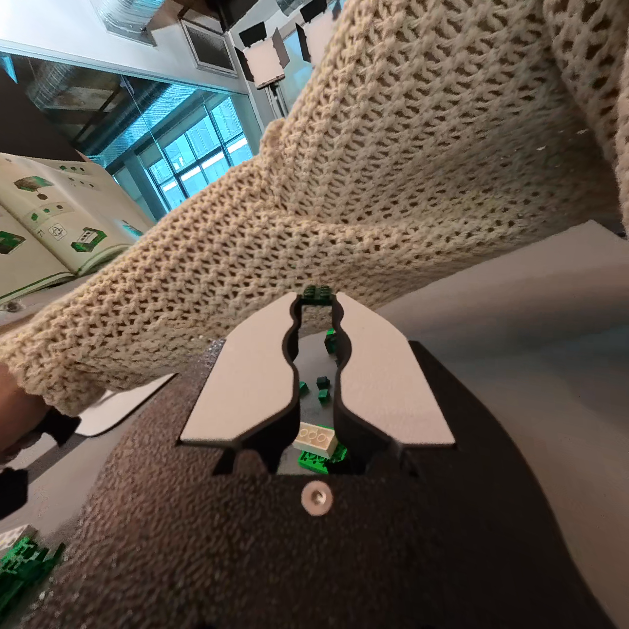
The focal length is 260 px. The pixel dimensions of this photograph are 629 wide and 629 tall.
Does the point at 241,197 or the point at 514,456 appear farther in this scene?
the point at 241,197

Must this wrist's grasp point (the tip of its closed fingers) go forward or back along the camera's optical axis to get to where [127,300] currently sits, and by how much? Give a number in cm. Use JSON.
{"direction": "forward", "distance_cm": 3.8}

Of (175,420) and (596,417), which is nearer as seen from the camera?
(175,420)

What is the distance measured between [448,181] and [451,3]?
60 mm

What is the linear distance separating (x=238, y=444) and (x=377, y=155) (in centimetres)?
12.9

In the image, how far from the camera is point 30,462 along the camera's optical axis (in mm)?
315

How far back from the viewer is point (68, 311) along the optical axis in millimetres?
178

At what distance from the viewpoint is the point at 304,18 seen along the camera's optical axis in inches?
68.43

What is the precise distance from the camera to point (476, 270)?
0.370 metres

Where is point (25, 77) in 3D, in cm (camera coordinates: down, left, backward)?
(-260.1, 317.3, -290.0)

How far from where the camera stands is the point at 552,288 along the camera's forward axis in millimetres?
277

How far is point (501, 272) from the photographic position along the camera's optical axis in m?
0.341

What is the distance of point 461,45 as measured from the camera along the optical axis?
96mm

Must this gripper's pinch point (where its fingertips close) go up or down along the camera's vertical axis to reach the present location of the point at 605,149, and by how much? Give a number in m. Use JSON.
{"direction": "up", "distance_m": 0.056}

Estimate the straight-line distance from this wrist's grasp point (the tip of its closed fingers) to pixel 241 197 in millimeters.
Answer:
74

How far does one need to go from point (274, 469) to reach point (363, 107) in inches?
8.54

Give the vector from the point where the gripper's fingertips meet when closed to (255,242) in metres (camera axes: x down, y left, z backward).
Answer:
(-0.032, 0.034, -0.007)

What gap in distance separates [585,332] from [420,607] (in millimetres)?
268

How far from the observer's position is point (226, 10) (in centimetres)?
341.9

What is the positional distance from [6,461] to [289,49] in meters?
5.177

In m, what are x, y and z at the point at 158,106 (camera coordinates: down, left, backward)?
(-3.059, 2.306, -3.890)

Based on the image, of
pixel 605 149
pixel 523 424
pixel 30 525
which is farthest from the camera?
pixel 30 525

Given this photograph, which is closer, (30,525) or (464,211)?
(464,211)

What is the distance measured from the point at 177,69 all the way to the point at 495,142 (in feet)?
13.564

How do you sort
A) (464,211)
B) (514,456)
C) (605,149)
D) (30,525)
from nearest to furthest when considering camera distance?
(514,456)
(605,149)
(464,211)
(30,525)

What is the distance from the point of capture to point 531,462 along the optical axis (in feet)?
0.477

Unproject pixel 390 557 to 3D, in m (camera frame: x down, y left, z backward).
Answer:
(0.039, -0.012, -0.043)
